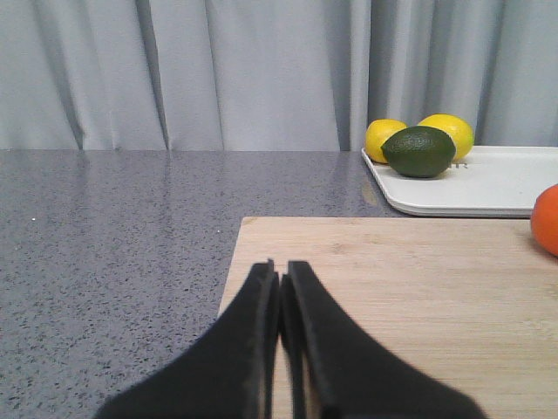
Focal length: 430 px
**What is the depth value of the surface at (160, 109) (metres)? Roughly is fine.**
0.67

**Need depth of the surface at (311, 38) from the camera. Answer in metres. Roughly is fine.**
0.64

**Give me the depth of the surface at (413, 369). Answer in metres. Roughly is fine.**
0.07

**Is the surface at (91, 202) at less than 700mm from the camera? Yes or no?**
yes

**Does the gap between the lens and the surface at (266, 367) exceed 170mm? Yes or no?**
no

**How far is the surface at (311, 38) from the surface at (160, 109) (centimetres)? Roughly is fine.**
25

